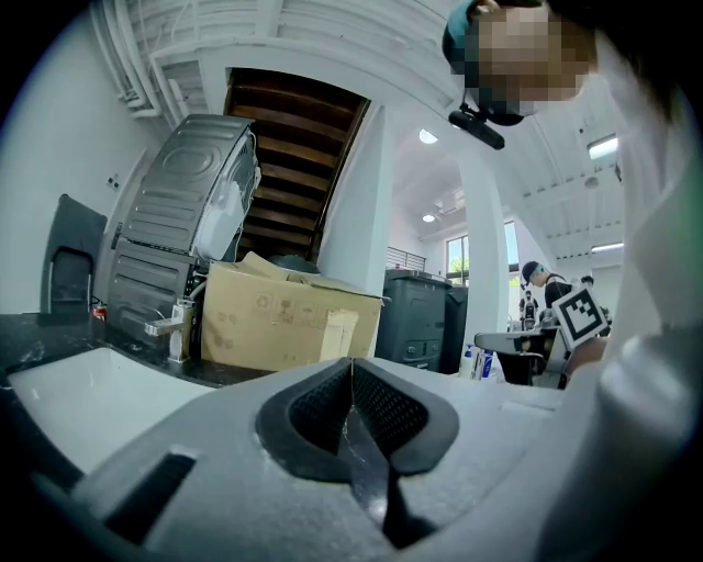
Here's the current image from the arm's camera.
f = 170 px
extra camera distance the surface at (315,146) compared to the surface at (376,266) (feet): 2.0
farther from camera (the surface at (486,357) vs the surface at (412,266)): surface at (412,266)
the surface at (321,164) ↔ the surface at (376,266) distance (feet): 4.5
distance camera to the surface at (321,164) (feet): 4.9
the surface at (486,357) to the surface at (315,146) dist (feet): 7.2
the surface at (355,157) z-depth (feet): 5.3
camera range to the surface at (452,176) (feet): 7.5
